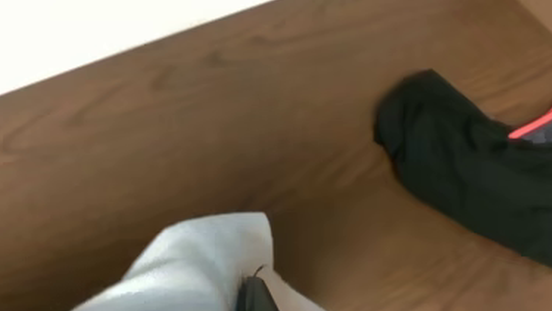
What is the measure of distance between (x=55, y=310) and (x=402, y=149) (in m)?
0.453

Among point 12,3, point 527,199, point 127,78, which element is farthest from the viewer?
point 127,78

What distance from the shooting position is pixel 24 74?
69.4 centimetres

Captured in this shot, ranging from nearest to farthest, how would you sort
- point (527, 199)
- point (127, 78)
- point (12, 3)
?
point (527, 199) → point (12, 3) → point (127, 78)

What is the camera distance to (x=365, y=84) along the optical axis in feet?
2.228

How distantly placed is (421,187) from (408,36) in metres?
0.259

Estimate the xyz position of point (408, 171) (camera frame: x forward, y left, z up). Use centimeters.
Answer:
(58.3, -15.5, -1.9)

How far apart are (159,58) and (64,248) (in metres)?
0.320

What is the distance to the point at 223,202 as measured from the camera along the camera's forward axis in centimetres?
59.8

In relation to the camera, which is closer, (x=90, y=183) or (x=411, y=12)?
(x=90, y=183)

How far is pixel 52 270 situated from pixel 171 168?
19.3cm

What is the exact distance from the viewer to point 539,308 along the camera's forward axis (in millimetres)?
518

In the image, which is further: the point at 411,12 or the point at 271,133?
the point at 411,12

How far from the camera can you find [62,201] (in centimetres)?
61.2

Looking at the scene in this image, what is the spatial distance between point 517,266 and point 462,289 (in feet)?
0.218

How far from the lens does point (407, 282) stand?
0.538 metres

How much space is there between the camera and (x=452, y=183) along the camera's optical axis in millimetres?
562

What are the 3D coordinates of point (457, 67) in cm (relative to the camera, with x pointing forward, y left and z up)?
(68.6, -25.0, 12.4)

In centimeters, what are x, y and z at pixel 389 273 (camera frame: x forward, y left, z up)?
(54.4, -12.3, -13.0)

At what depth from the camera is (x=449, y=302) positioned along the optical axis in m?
0.525

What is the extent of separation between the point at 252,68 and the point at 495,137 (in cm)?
33.6

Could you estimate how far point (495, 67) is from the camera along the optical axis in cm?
68.3
